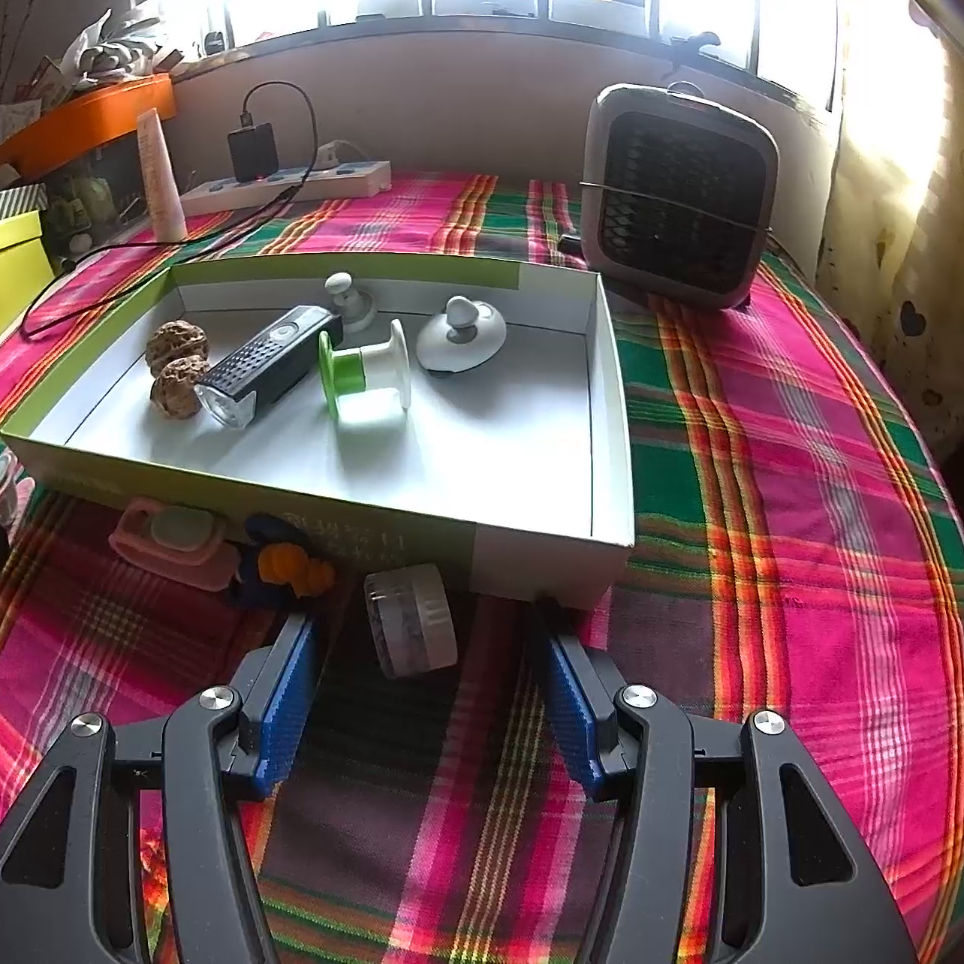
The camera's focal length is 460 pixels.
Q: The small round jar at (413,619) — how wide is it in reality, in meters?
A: 0.018 m
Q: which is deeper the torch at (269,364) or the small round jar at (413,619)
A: The torch
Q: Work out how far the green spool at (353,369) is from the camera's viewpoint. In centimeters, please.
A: 16.0 cm
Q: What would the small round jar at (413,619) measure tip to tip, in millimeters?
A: 26 mm
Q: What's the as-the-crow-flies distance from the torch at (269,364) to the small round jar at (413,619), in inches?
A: 4.6 in
